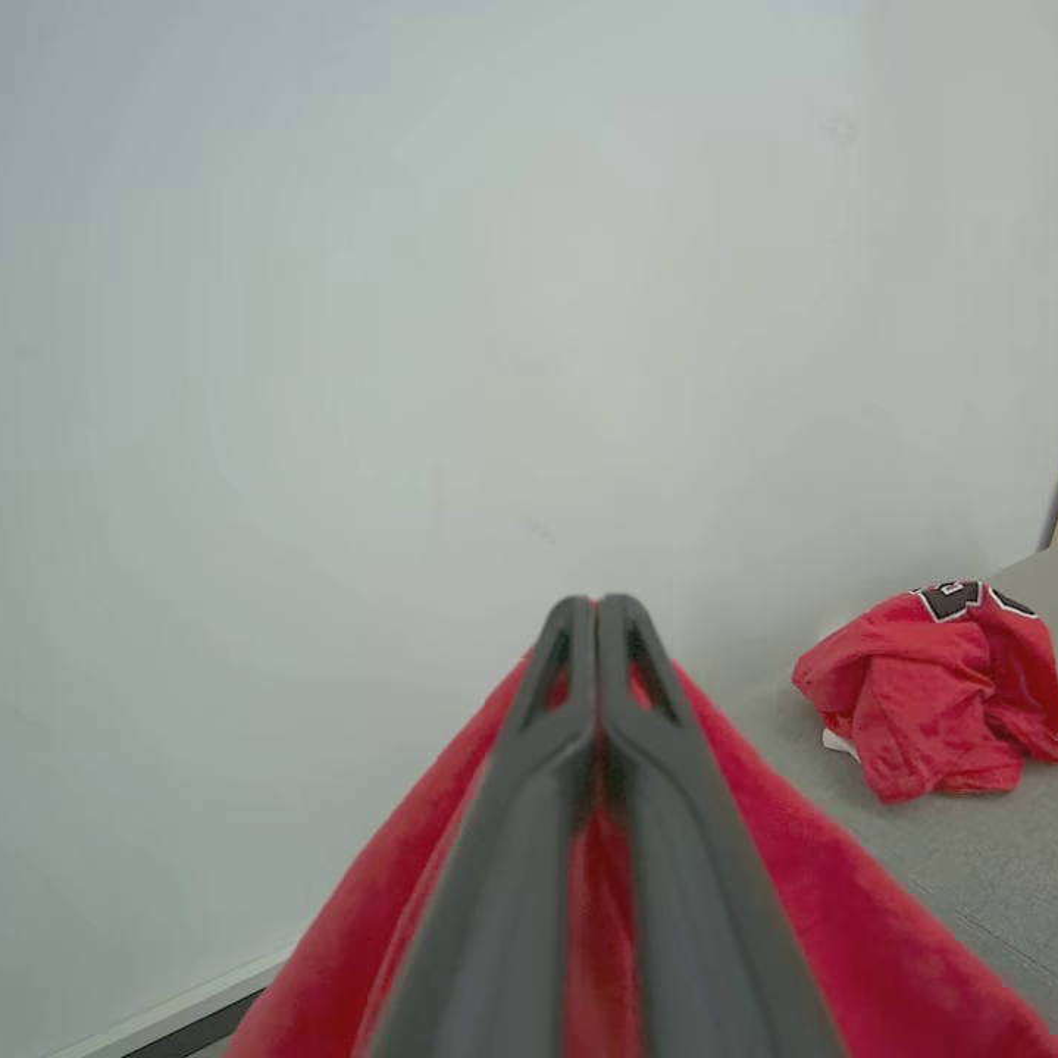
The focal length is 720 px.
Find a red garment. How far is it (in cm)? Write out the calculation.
Location: (927, 681)
Edges: (854, 747), (1049, 638)
Size in pixels = √((1049 − 854)² + (747 − 638)²) = 223 px
Actual size ≈ 15.4 cm
Depth = focal length × actual size / size in pixels = 720 × 15.4 / 223 = 49.7 cm
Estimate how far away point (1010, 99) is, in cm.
93.8
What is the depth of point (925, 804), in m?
0.493
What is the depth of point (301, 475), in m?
0.542
